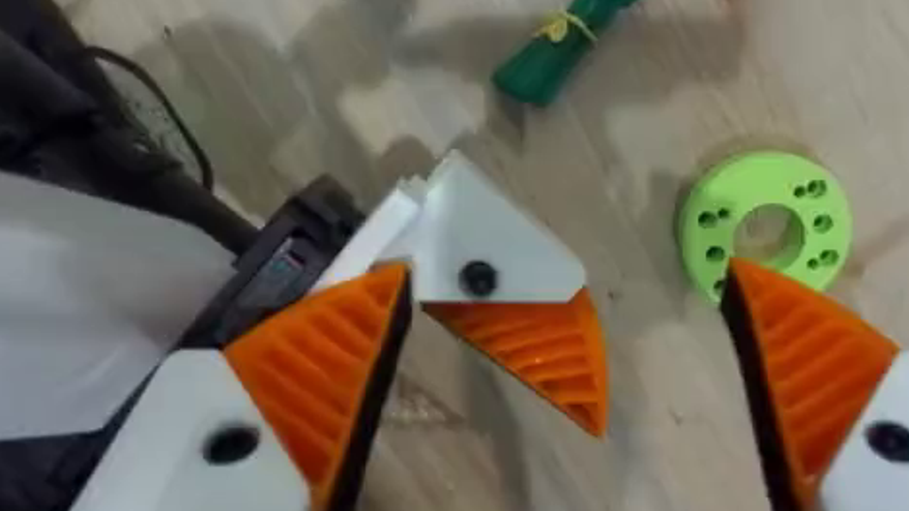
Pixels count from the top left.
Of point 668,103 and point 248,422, point 668,103 is lower.
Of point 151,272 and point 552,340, point 552,340 is lower.
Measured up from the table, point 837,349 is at 27 centimetres.
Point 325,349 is 26 centimetres above the table.
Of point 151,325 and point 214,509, point 151,325 is lower.
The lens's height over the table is 37 centimetres.
